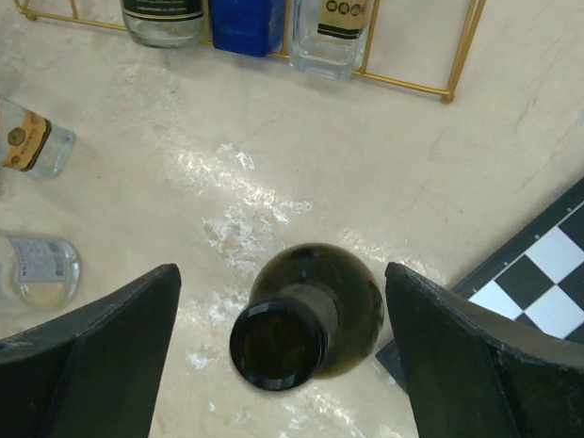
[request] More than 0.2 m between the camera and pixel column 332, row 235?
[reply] yes
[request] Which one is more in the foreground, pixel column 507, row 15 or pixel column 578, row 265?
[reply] pixel column 578, row 265
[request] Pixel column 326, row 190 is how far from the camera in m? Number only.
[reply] 0.414
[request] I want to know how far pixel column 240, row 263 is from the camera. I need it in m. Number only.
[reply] 0.419
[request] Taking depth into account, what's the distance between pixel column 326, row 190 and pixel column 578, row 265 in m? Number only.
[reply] 0.229
